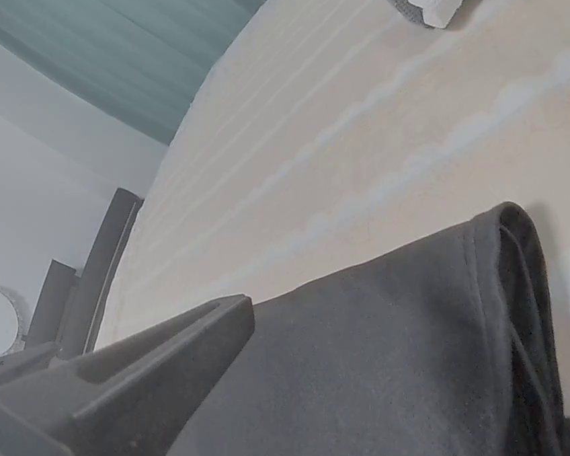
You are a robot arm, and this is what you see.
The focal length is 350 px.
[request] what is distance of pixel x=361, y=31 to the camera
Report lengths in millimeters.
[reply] 279
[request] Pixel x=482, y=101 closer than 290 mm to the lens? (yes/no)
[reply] Yes.
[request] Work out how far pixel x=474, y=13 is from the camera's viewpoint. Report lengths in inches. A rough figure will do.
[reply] 6
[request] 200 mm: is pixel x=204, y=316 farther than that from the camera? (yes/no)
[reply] No.
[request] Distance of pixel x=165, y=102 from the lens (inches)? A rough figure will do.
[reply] 92
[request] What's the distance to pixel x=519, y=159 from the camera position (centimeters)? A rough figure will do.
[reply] 11
